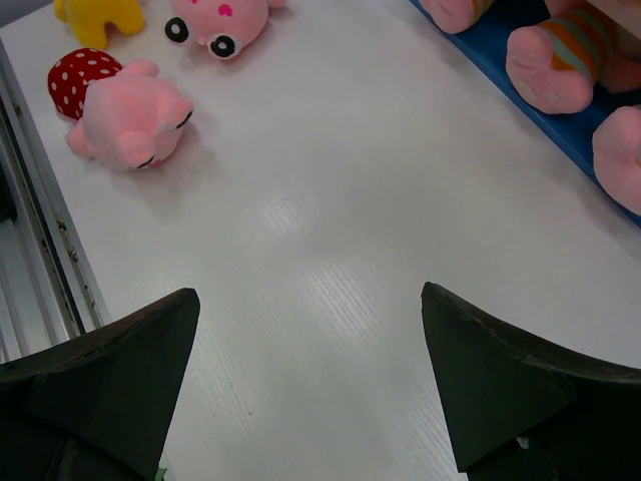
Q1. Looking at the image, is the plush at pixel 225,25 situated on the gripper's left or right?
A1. Left.

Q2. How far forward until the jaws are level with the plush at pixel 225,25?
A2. Roughly 16 in.

